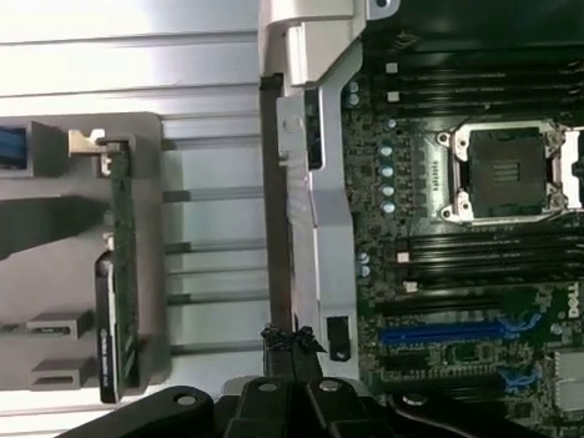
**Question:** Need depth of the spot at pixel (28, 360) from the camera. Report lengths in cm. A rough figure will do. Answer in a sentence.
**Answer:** Relative to the camera, the spot at pixel (28, 360) sits at a depth of 36 cm.

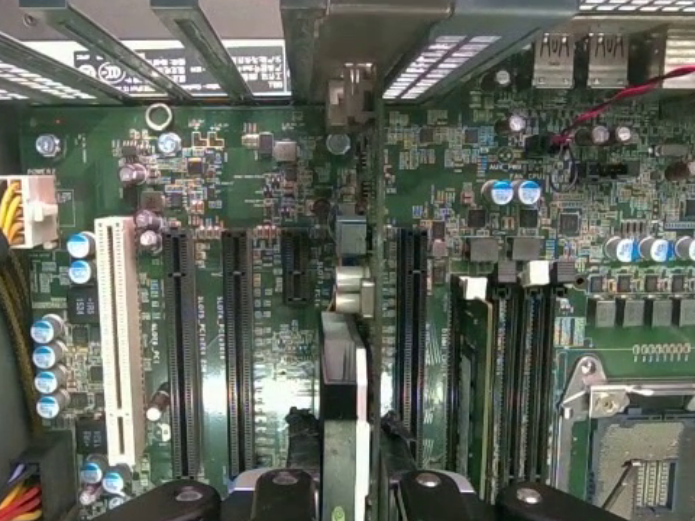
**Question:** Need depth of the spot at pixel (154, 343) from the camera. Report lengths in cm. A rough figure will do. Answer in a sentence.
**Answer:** Relative to the camera, the spot at pixel (154, 343) sits at a depth of 20 cm.

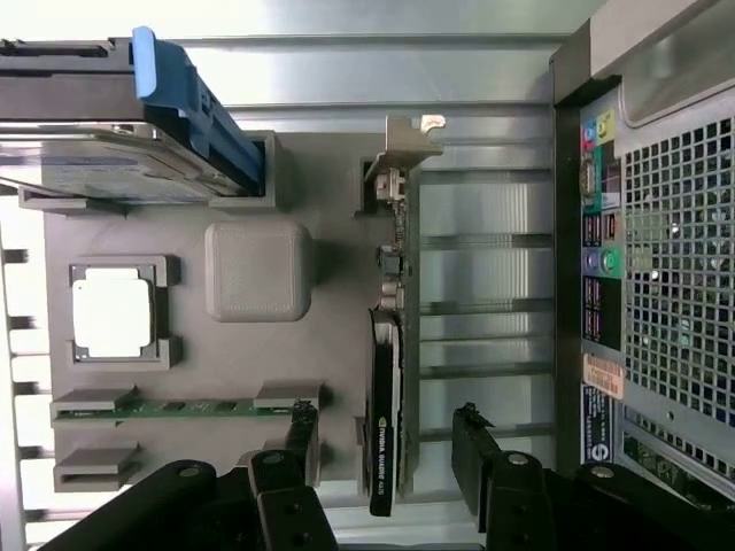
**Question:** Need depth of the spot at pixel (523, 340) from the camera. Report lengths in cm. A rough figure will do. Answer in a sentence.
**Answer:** Relative to the camera, the spot at pixel (523, 340) sits at a depth of 28 cm.

